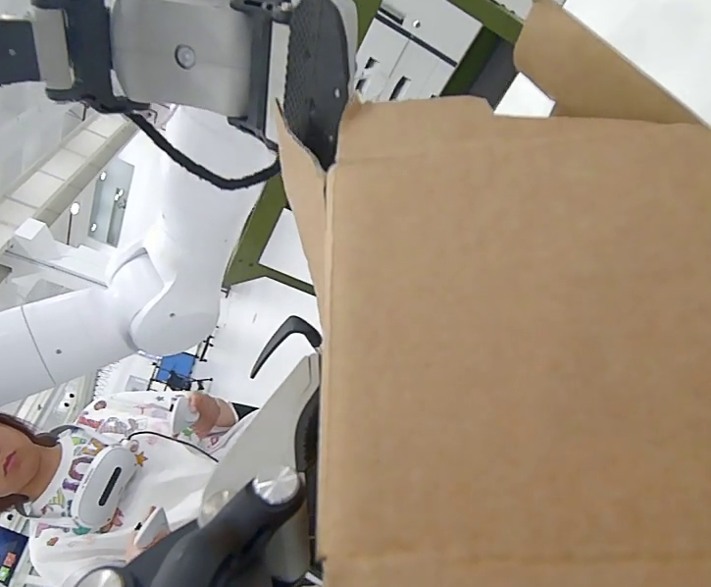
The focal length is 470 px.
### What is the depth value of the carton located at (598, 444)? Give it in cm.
approximately 6.0 centimetres

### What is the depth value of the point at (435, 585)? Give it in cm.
approximately 5.0 centimetres

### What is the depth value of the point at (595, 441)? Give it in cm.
approximately 6.0 centimetres

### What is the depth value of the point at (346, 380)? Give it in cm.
approximately 7.0 centimetres

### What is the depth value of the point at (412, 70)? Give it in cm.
approximately 154.9 centimetres

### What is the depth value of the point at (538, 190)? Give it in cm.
approximately 9.1 centimetres

